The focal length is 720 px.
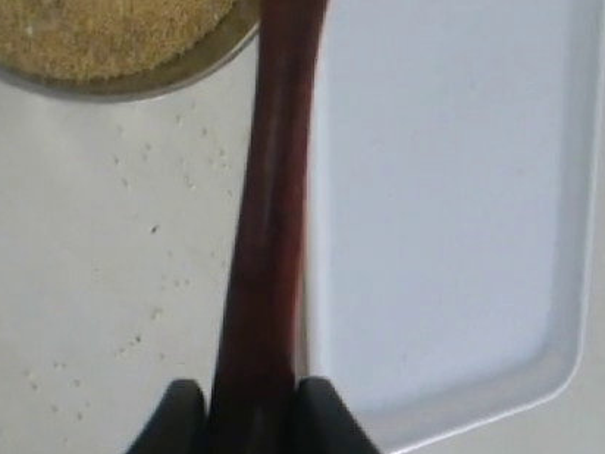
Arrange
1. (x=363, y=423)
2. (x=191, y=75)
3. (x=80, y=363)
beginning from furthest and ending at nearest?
(x=363, y=423), (x=80, y=363), (x=191, y=75)

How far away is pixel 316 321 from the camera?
340 mm

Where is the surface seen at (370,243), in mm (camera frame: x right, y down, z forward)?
(33, 8, 356)

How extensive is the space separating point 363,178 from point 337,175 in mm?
16

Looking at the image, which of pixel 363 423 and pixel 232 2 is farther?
pixel 363 423

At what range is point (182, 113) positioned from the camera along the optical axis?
292 mm

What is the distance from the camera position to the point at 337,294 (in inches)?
13.77

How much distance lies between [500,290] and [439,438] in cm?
8.9

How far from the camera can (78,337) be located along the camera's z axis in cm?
28.5

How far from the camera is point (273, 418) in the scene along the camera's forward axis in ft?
0.35

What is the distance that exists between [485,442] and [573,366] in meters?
0.07

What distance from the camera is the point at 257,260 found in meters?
0.11

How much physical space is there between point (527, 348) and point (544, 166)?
0.11 m

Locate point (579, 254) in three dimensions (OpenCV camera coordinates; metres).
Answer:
(0.161, 0.017, 0.439)

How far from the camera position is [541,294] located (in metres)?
0.43

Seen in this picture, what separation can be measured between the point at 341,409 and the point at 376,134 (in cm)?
25.2

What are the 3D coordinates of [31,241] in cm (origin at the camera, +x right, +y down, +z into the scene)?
(-10.2, 0.6, 26.8)

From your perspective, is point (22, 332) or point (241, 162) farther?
point (241, 162)

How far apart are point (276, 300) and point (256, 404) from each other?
0.02m

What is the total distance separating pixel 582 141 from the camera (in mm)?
423

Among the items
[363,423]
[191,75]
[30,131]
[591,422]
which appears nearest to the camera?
[191,75]

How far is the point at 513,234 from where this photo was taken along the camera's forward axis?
16.20 inches

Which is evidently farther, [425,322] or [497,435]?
[497,435]
